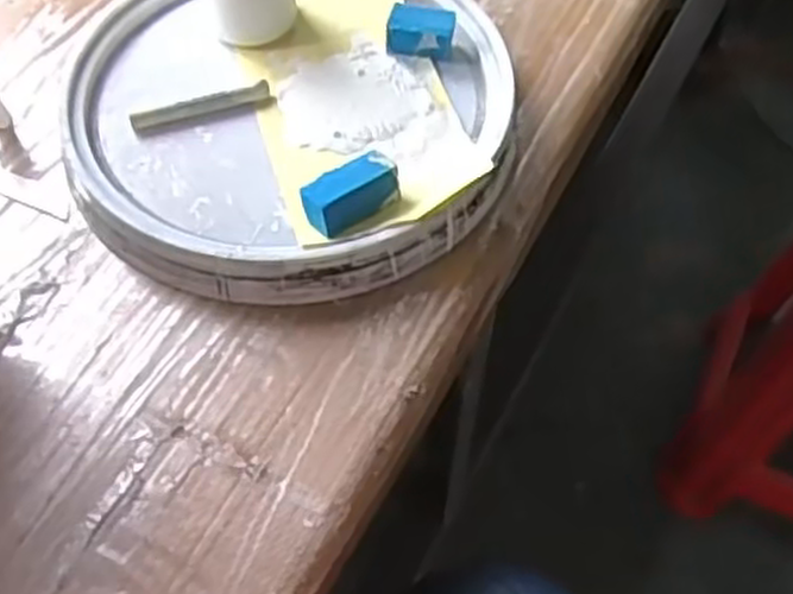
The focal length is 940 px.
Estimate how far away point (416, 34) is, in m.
0.621
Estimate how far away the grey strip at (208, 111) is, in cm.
61.7
